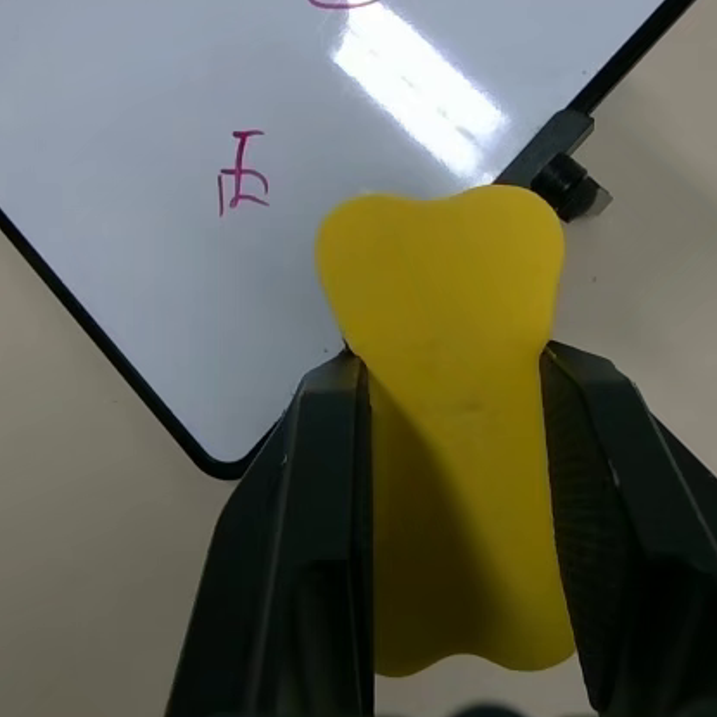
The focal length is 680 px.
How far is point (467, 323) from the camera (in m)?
0.09
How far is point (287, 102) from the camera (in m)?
0.20
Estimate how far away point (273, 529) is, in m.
0.06
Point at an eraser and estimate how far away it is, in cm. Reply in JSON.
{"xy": [450, 417], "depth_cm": 9.4}
